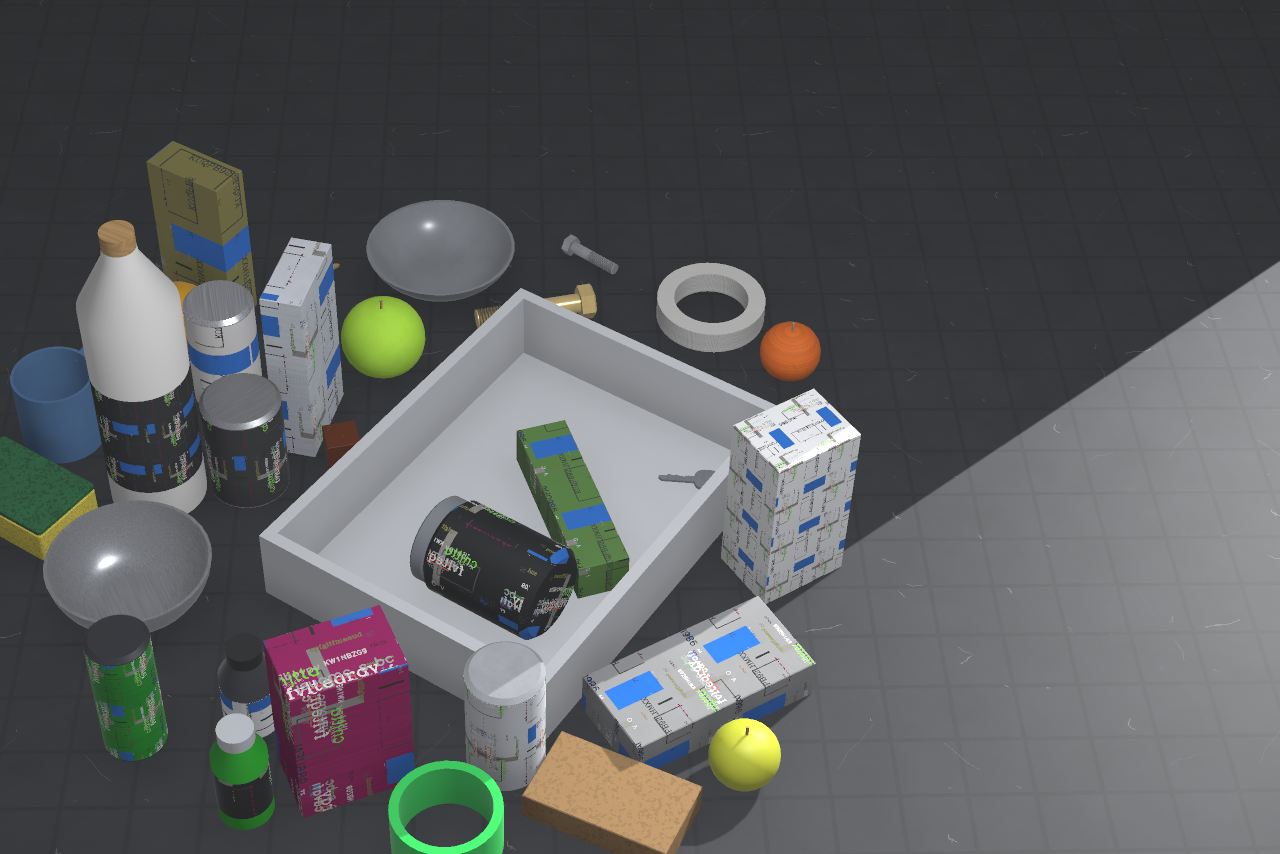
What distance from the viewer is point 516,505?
2.057 metres

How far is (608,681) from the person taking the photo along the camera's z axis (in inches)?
73.31

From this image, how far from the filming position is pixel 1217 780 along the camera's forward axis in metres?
1.865

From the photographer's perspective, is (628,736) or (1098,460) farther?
(1098,460)

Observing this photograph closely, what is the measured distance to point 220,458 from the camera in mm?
2001

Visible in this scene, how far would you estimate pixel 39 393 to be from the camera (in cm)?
210.3

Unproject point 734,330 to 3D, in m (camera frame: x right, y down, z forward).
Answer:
(0.095, -0.097, 2.210)

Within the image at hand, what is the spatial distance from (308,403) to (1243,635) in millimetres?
878

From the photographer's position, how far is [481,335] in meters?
2.116

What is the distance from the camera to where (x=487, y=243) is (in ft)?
7.566

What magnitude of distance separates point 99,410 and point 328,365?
233mm

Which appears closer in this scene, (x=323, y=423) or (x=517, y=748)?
(x=517, y=748)

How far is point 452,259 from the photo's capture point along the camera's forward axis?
7.554 ft

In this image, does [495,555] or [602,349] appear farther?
[602,349]

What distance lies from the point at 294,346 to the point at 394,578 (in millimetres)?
229

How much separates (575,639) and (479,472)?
0.944ft

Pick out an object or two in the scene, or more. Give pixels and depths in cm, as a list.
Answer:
- jar (493, 566): 189.5 cm
- box (340, 709): 172.8 cm

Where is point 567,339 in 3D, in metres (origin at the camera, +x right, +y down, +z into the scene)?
(-0.071, -0.086, 2.156)
